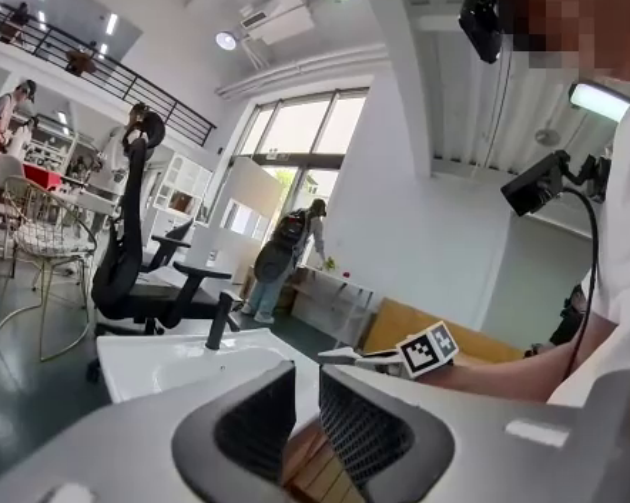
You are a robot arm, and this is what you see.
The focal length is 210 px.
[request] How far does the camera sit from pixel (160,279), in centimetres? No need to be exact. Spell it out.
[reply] Eighty-five centimetres
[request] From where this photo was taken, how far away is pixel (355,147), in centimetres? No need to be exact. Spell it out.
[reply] Three hundred thirty-three centimetres
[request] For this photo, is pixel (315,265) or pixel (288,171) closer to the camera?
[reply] Pixel (315,265)
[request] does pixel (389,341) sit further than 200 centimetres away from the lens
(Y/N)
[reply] Y
